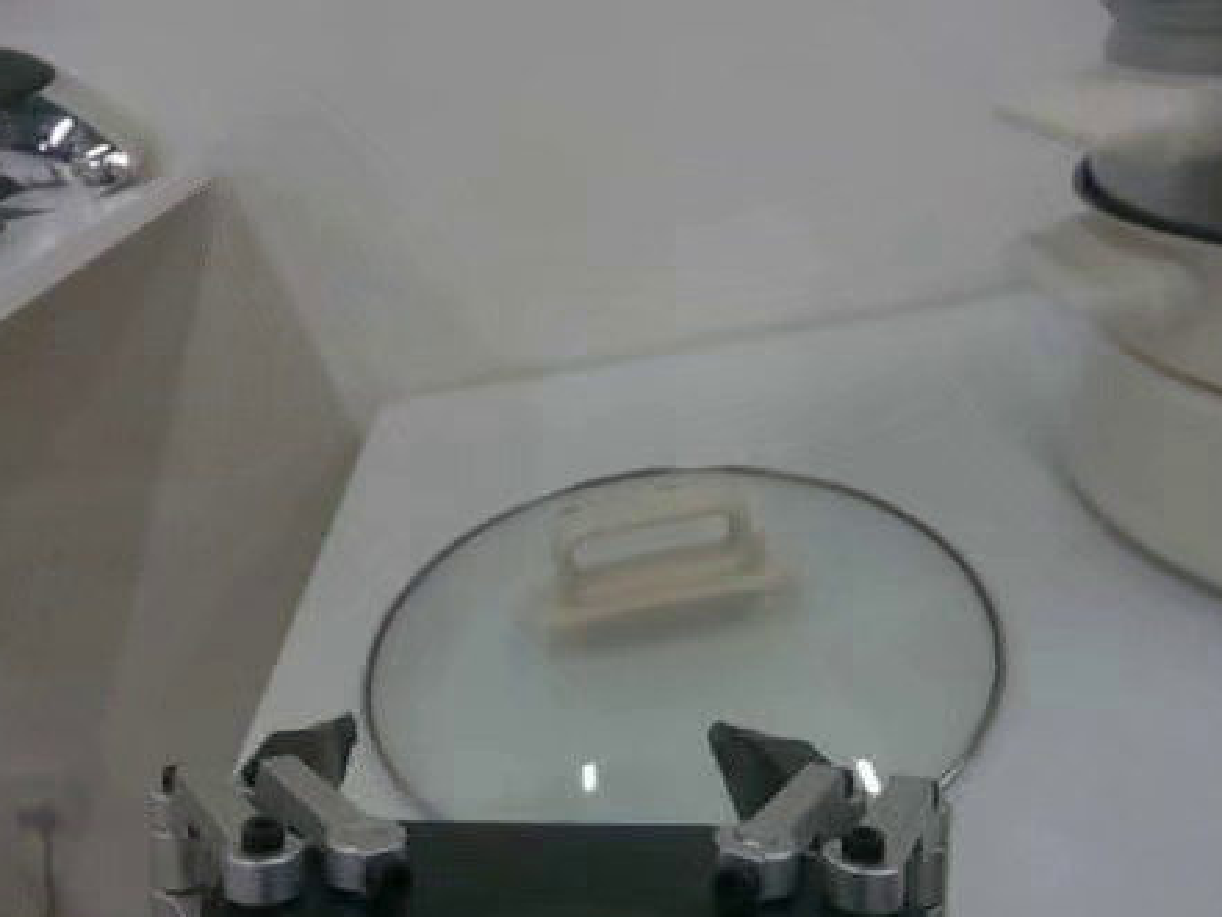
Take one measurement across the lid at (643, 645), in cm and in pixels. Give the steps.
Physical size ~ 27.8 cm
Edges: (375, 645), (998, 645)
Size in pixels = 998 - 375 = 623 px
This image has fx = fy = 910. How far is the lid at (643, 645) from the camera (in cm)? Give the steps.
Distance = focal length * physical size / size in pixels = 910 * 27.8 / 623 = 40.6 cm
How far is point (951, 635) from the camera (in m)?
0.378
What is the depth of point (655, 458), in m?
0.554
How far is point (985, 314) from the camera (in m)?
0.619
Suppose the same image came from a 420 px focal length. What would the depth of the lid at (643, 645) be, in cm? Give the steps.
Distance = focal length * physical size / size in pixels = 420 * 27.8 / 623 = 18.7 cm
